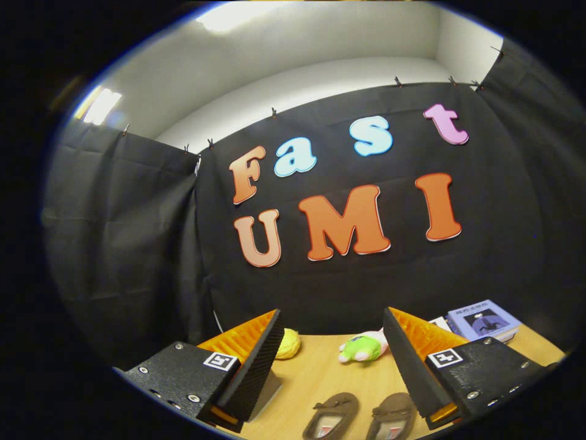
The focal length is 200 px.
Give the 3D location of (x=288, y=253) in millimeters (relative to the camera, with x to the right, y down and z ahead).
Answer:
(-26, 186, 973)

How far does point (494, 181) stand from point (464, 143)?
0.827 ft

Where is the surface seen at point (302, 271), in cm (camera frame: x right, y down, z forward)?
(3.9, 27.8, 92.7)

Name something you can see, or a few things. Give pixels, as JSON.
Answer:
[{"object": "blue book", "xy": [482, 321]}, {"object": "wooden table", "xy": [315, 379]}]

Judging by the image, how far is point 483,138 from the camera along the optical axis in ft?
1.82

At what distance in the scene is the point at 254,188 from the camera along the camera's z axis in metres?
1.12

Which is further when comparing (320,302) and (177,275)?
(177,275)

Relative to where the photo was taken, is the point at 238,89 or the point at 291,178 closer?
the point at 291,178

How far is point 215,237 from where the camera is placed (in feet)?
4.02

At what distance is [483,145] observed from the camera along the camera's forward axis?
1.833 ft

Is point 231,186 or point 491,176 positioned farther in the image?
point 231,186

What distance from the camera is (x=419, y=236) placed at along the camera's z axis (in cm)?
69.4

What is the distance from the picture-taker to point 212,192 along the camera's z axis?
50.09 inches

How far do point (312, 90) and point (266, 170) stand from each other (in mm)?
1104

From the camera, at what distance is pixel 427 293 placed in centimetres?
63.7

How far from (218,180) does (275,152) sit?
464 mm

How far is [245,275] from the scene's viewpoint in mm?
1095

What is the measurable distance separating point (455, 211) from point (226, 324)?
4.992 ft
